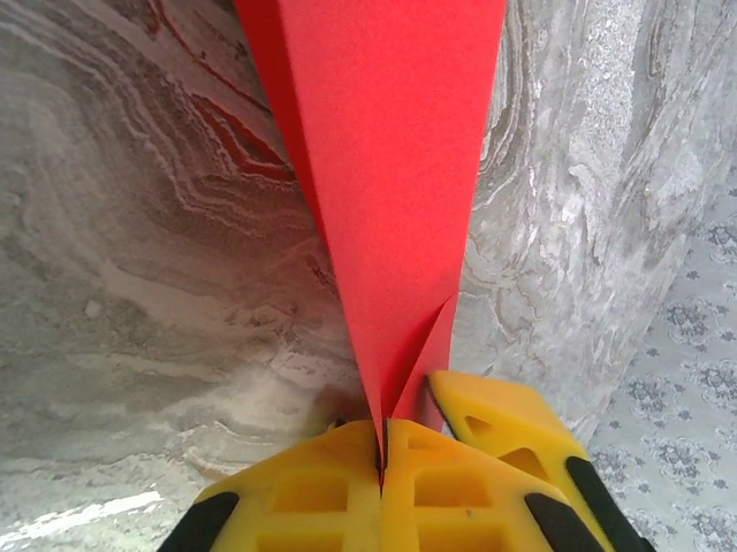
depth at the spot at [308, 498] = 7 centimetres
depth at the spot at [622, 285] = 37 centimetres
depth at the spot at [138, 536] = 10 centimetres
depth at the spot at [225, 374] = 10 centimetres
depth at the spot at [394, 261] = 11 centimetres
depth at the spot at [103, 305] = 8 centimetres
